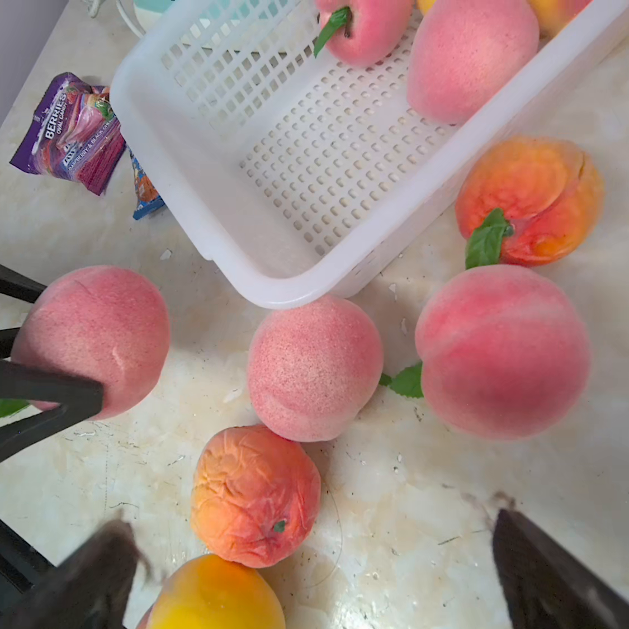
Operator: Is the white slotted plastic basket located at (x=301, y=173) beyond a 160 mm straight-line reach from the fingertips of the gripper?
(A) Yes (B) No
Robot: A
Operator: On which side of the wrinkled peach located at (x=535, y=178) do the gripper's jaws appear in the photo, left or right?
(A) right (B) left
Robot: B
Operator: Relative to where the wrinkled peach located at (x=535, y=178) is, is the white slotted plastic basket located at (x=301, y=173) closer to the lens or farther from it?
(A) farther (B) closer
Robot: A
Operator: Does going left move the gripper away from the pink peach located at (x=502, y=343)?
(A) No (B) Yes
Robot: B
Operator: Is advancing the gripper 150 mm enough to take its fingertips past the pink peach located at (x=502, y=343)?
(A) Yes (B) No
Robot: A
Operator: On the screen, to get to the pink peach located at (x=502, y=343), which vertical direction does the wrinkled peach located at (x=535, y=178) need to take?
(A) down (B) up
Robot: A
